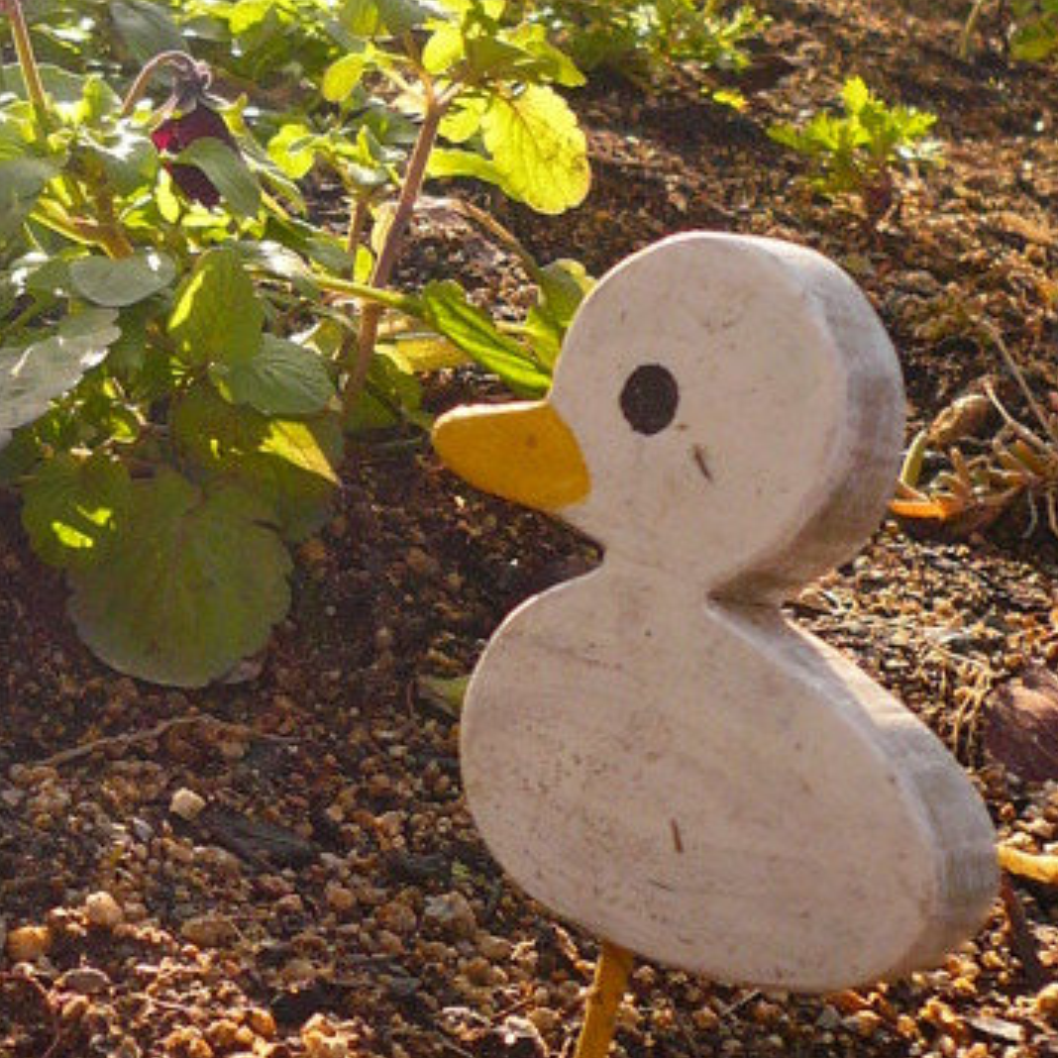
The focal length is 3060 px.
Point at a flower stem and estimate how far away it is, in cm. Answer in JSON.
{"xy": [390, 248], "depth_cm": 58.7}
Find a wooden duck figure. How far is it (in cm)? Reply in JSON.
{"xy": [699, 646], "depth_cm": 39.8}
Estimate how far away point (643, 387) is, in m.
0.394
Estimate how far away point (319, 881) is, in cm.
51.7
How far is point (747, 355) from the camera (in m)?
0.382
